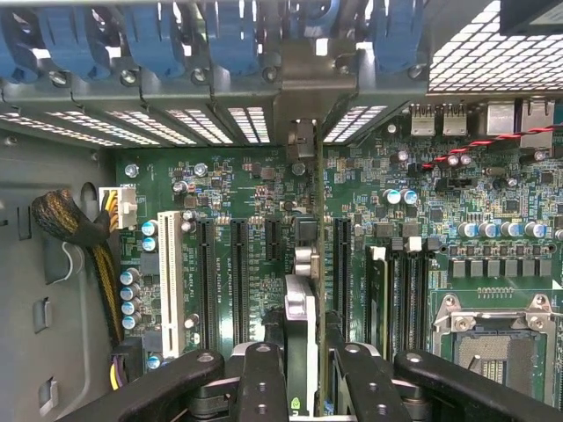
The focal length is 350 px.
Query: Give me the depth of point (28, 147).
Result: Maybe 5.8 inches.
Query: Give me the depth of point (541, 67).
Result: Maybe 5.4 inches.
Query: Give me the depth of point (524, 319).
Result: Maybe 8.3 inches.
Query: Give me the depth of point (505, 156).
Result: Maybe 8.2 inches.
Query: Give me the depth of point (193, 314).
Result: Maybe 8.4 inches.
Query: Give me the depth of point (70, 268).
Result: Maybe 6.4 inches.
